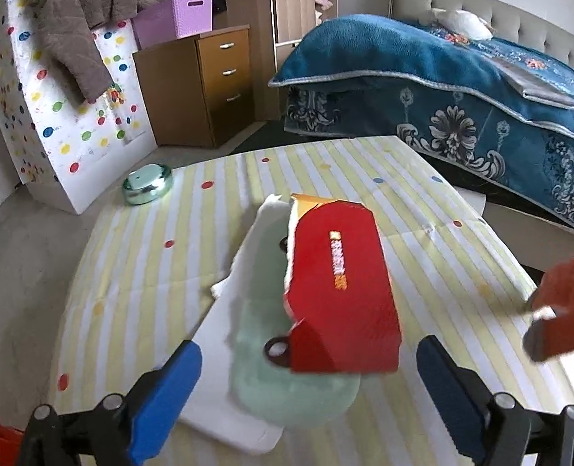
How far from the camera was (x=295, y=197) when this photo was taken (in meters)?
0.248

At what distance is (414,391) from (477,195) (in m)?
0.507

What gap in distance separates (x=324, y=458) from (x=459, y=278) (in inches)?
6.66

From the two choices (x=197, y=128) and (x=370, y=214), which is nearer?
(x=370, y=214)

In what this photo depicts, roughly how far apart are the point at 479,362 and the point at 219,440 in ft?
0.573

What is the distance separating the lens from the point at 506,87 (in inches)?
12.37

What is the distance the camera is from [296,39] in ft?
4.649

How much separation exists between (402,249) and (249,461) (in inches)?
7.74

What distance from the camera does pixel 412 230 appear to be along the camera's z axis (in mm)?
242

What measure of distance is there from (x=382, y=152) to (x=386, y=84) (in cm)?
14.8

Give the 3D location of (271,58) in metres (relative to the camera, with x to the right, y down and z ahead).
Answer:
(-0.098, -0.910, 1.284)

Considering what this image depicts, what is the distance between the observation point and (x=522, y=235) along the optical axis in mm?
493

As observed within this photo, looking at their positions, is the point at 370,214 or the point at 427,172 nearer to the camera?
the point at 370,214

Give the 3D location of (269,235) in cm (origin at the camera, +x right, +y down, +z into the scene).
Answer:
(-1.5, 0.2, 24.0)

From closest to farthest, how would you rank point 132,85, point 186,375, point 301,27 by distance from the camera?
point 186,375 < point 132,85 < point 301,27

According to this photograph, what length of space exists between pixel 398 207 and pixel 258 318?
0.575 ft

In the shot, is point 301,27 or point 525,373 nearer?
point 525,373

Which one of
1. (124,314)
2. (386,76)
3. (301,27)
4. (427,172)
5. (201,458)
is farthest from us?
(301,27)

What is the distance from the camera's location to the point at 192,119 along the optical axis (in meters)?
1.267

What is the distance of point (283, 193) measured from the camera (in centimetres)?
29.6

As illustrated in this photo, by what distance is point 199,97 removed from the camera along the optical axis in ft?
3.837

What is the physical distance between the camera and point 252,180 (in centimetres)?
32.0

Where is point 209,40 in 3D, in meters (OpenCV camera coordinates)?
(-0.351, -0.855, 1.013)
